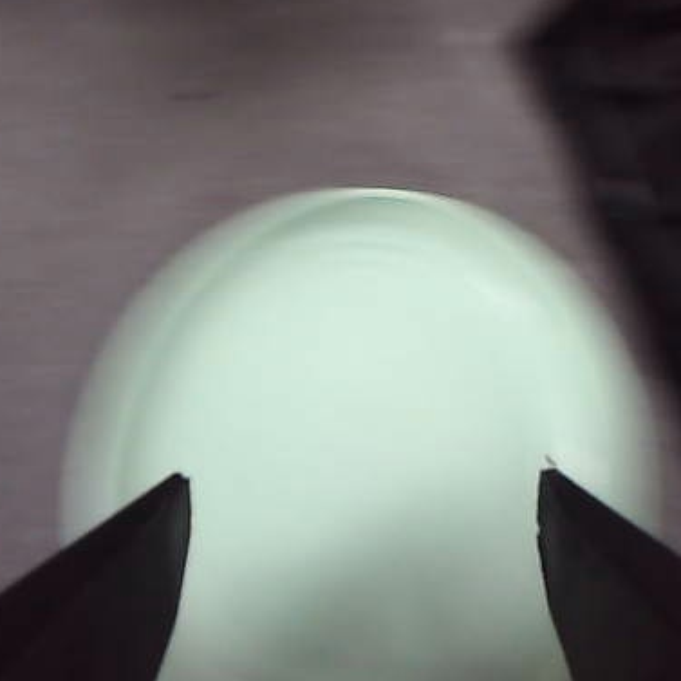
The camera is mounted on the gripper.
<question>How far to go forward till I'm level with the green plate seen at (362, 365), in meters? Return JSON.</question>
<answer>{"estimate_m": 0.178}</answer>
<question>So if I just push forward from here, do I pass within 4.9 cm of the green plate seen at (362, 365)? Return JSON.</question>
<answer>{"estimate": false}</answer>
